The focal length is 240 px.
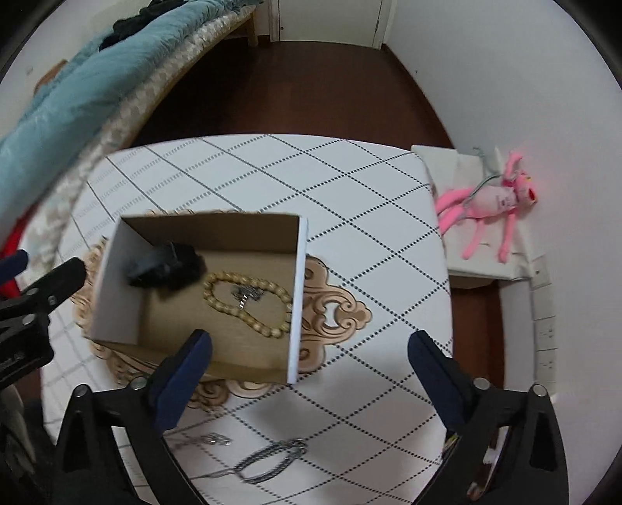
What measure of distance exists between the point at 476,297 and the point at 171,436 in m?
0.864

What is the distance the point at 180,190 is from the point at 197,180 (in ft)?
0.079

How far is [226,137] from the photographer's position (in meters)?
0.285

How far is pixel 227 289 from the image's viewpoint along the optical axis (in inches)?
8.51

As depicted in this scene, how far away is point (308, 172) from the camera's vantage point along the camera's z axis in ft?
0.878

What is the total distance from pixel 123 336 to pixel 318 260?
8.21 inches

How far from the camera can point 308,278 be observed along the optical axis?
0.225 m

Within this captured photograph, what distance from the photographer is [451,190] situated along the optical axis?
21.79 inches

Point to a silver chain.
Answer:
[268,462]

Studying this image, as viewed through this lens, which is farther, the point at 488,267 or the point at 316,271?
the point at 488,267

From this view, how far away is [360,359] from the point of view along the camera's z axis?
0.664 feet

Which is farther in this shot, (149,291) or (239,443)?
(149,291)

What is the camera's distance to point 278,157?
274 millimetres

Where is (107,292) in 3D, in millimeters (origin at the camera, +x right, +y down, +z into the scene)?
(-174, 25, 152)

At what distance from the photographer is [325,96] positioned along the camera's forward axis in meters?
0.984

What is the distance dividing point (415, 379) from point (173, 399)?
0.209 meters

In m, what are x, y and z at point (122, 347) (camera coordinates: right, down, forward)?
(-0.153, 0.069, 0.144)

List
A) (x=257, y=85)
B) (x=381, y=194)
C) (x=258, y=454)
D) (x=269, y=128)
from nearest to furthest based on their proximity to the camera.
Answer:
1. (x=258, y=454)
2. (x=381, y=194)
3. (x=269, y=128)
4. (x=257, y=85)

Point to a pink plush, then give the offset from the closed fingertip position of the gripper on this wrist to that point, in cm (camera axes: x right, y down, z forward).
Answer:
(494,202), offset (49.6, -20.2, 35.8)
